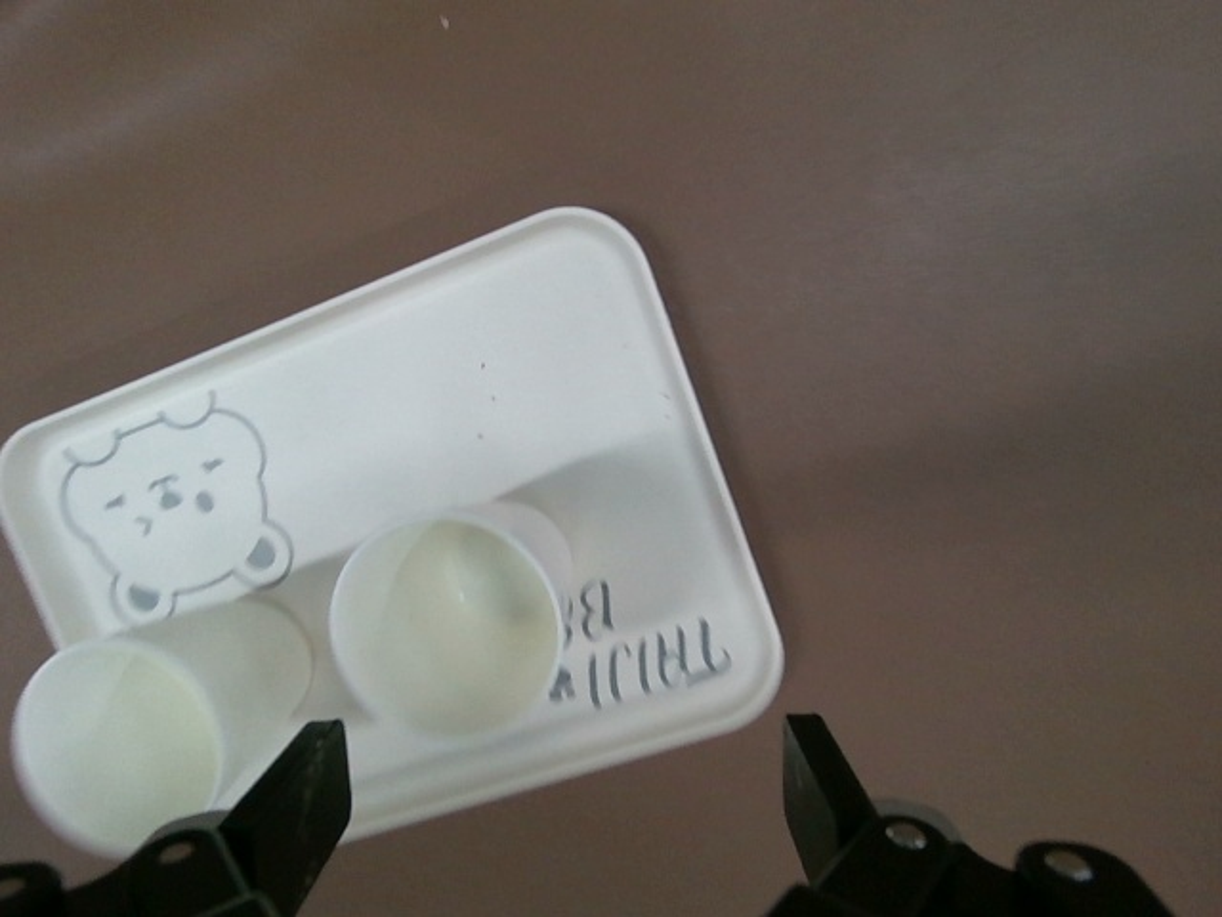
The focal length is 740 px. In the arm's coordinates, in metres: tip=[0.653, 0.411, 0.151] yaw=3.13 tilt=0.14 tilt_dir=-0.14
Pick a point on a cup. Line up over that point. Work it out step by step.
Cup: pixel (447, 629)
Spot straight below the gripper: (635, 566)
Gap right in the picture ≈ -0.070 m
Gap up in the picture ≈ -0.018 m
Picture right, in the arm's axes = (cos(yaw), sin(yaw)) = (cos(3.13), sin(3.13)) = (-1.000, 0.012)
Picture up, in the arm's axes = (-sin(yaw), cos(yaw)) = (-0.012, -1.000)
Move = gap right × picture right + gap up × picture up = -0.070 × (-1.000, 0.012) + (-0.018) × (-0.012, -1.000) = (0.070, 0.017) m
New position = tip + move = (0.653, 0.411) + (0.070, 0.017) = (0.723, 0.428) m
Length of the move = √(0.070² + 0.017²) = 0.072 m
Lined up before the move (within 0.02 m)? 0.072 ≥ 0.02, so no
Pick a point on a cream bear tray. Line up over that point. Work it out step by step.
Cream bear tray: pixel (506, 367)
Spot straight below the gripper: (635, 566)
Gap right in the picture ≈ -0.053 m
Gap up in the picture ≈ 0.084 m
Picture right, in the arm's axes = (cos(yaw), sin(yaw)) = (cos(3.13), sin(3.13)) = (-1.000, 0.012)
Picture up, in the arm's axes = (-sin(yaw), cos(yaw)) = (-0.012, -1.000)
Move = gap right × picture right + gap up × picture up = -0.053 × (-1.000, 0.012) + 0.084 × (-0.012, -1.000) = (0.052, -0.085) m
New position = tip + move = (0.653, 0.411) + (0.052, -0.085) = (0.705, 0.326) m
Length of the move = √(0.052² + (-0.085)²) = 0.100 m
Lined up before the move (within 0.02 m)? 0.100 ≥ 0.02, so no
